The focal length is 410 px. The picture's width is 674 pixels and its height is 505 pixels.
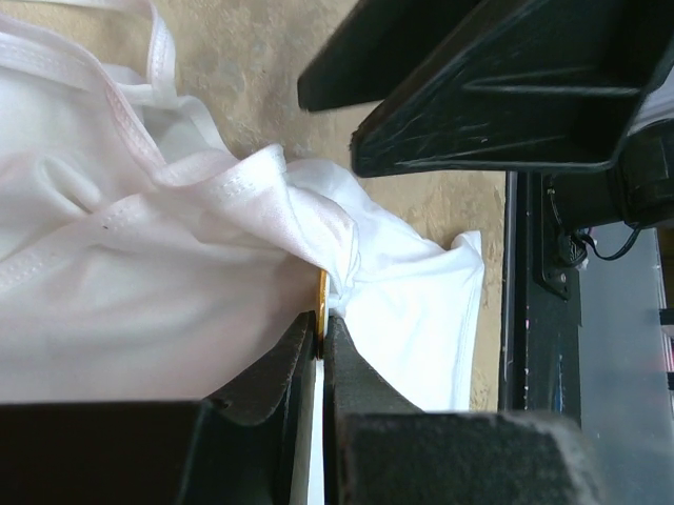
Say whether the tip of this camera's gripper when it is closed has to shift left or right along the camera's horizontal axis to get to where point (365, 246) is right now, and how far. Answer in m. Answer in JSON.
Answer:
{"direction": "right", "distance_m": 0.021}

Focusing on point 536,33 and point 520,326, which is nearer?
point 536,33

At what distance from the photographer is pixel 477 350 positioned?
311mm

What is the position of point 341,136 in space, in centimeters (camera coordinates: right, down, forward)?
(-0.1, -7.2, 24.7)

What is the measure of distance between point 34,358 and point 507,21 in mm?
160

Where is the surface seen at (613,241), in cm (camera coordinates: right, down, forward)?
(38.7, -2.1, 58.3)

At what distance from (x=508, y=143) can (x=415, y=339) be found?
6.08 inches

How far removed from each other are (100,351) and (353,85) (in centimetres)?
12.7

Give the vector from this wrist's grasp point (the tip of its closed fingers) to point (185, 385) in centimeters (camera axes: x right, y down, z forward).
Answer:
(-4.8, 2.1, -0.4)

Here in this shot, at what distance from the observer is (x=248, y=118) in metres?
0.202

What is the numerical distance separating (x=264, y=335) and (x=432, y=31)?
12.6 cm

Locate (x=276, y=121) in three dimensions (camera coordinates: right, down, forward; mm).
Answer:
(-35, -70, 214)

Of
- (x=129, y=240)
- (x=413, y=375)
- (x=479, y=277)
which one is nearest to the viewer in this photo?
(x=129, y=240)

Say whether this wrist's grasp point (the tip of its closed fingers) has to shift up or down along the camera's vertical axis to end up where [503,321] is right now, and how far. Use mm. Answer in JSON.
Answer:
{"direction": "down", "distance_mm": 32}

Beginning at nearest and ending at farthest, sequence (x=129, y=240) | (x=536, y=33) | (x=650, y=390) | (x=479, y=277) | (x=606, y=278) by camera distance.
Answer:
1. (x=536, y=33)
2. (x=129, y=240)
3. (x=479, y=277)
4. (x=606, y=278)
5. (x=650, y=390)

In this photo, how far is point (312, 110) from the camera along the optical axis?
0.501 feet

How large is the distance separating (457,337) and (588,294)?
29.0 centimetres

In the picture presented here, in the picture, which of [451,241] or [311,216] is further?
[451,241]

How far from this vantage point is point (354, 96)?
0.154 meters

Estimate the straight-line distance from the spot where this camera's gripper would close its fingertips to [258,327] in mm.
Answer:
23

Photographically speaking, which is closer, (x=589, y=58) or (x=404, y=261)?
(x=589, y=58)

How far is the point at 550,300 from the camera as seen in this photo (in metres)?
0.406

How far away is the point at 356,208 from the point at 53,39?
0.148 meters

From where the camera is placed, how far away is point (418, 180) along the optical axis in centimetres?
29.5

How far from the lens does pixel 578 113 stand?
0.410 ft

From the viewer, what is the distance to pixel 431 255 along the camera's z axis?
10.63 inches

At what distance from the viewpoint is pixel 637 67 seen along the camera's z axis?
0.357ft
